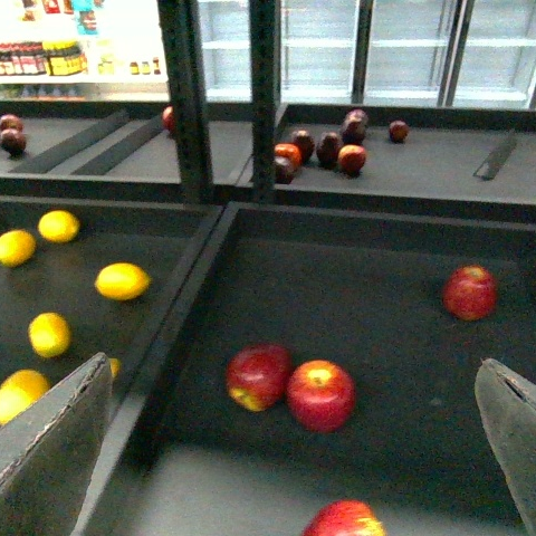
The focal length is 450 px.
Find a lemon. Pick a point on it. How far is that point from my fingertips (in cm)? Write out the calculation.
Where the fingertips would meet: at (292, 373), depth ≈ 10.0 cm
Lemon: at (121, 281), depth ≈ 76.8 cm
Ahead = object depth - fingertip depth = 76.8 - 10.0 = 66.8 cm
Right of the fingertips ≈ -24.3 cm
Down from the fingertips ≈ -0.8 cm
Total distance = √(ahead² + right² + down²) = √(66.8² + (-24.3)² + (-0.8)²) = 71.1 cm
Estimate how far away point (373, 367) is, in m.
0.65
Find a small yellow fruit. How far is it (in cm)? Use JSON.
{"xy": [15, 246], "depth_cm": 89.9}
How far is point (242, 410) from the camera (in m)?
0.59
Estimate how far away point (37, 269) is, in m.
0.90
